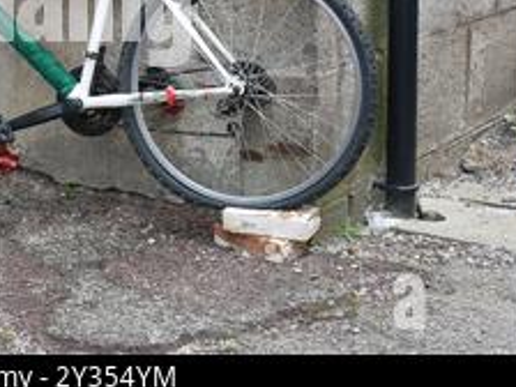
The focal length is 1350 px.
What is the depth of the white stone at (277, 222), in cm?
424.2
